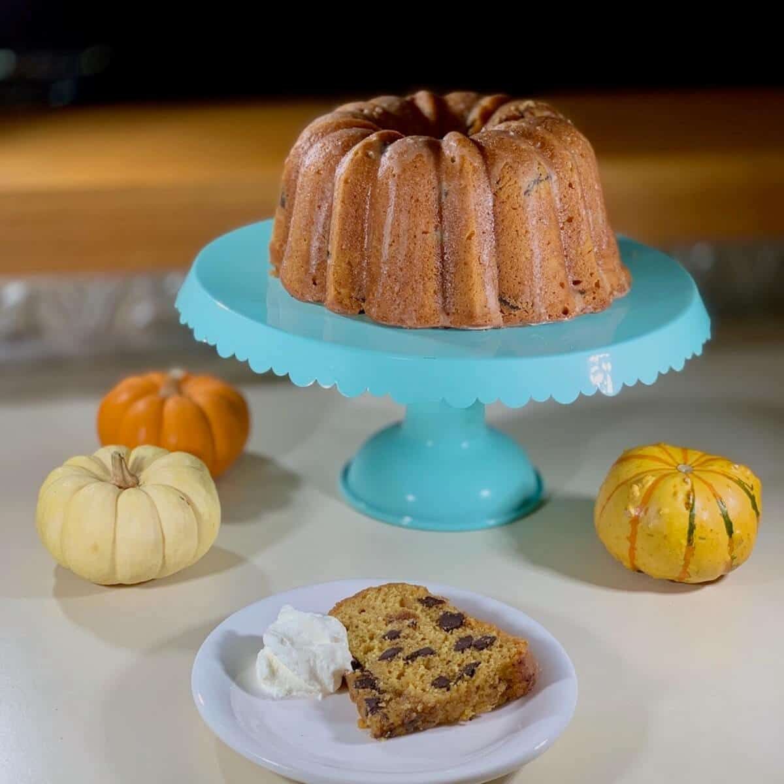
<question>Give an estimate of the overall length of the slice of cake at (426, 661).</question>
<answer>around 10.3 centimetres</answer>
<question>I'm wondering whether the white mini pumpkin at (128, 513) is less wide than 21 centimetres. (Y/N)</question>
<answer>Y</answer>
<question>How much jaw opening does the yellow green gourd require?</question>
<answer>around 8.8 centimetres</answer>
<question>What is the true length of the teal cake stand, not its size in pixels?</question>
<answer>around 27.4 centimetres</answer>
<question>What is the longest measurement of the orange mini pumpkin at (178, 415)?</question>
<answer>around 8.9 centimetres</answer>
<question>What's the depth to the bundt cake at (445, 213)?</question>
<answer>around 105.4 centimetres</answer>
